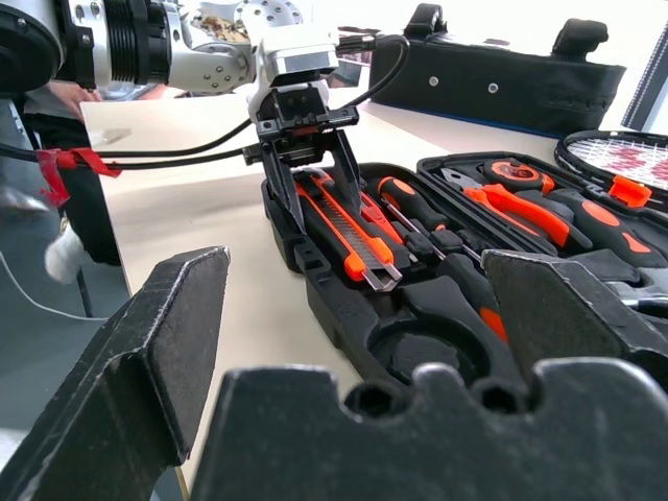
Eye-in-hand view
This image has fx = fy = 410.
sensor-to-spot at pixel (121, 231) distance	30 cm
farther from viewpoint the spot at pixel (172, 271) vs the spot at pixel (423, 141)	the spot at pixel (423, 141)
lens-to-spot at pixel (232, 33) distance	30 cm
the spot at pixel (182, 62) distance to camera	30 cm
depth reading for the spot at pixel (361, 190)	31 cm
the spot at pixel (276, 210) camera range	29 cm
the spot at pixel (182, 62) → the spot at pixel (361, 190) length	16 cm
